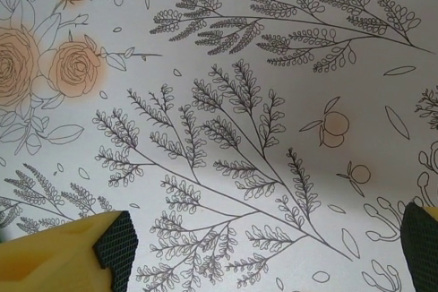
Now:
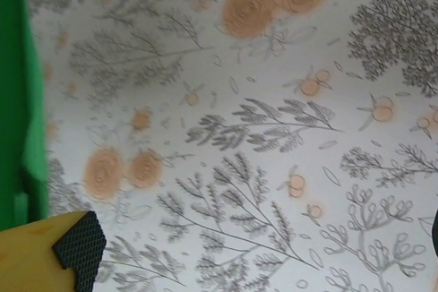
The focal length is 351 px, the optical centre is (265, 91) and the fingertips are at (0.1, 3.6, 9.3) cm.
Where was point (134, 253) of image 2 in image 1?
[53, 194]
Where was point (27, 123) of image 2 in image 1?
out of view
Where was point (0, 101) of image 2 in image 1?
out of view
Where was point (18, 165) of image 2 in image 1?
out of view
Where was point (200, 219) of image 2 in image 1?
[164, 157]
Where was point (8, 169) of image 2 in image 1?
out of view
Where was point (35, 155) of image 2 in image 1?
out of view
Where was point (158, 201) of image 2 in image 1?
[97, 122]
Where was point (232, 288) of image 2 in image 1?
[207, 267]
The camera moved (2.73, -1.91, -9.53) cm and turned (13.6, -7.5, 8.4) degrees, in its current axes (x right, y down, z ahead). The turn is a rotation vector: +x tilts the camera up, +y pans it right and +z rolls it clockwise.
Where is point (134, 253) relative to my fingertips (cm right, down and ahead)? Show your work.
Match in image 1: (53, 194)
Lens distortion: small
Without the rotation = (53, 194) rotated by (-13.6, 7.5, -8.4) degrees = (116, 311)
Shift in y = 311 - 253 = 58 px
Pixels from centre = 311 - 91 = 220 px
Depth = (focal length * move down - pixels from centre * move ahead) / shift = (351 * (-1.91) - 220 * (-9.53)) / 58 = (-670.41 - (-2096.6)) / 58 = 1426.19 / 58 = 24.6 cm
Right of the camera ~ -9.4 cm
Down from the camera ~ 11.5 cm
Offset = (right, down, depth) - fingertips = (-9.4, 11.5, 24.6) - (0.1, 3.6, 9.3) = (-9.5, 7.9, 15.3) cm
Between the fingers? no
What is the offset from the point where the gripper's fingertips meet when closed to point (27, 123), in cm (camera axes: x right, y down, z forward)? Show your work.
Match in image 1: out of view, so can't triangulate
Depth by eye ~ 17.9 cm
Right of the camera ~ -12.3 cm
Down from the camera ~ 1.6 cm
Offset = (right, down, depth) - fingertips = (-12.3, 1.6, 17.9) - (0.1, 3.6, 9.3) = (-12.4, -2.0, 8.6) cm
Between the fingers? no
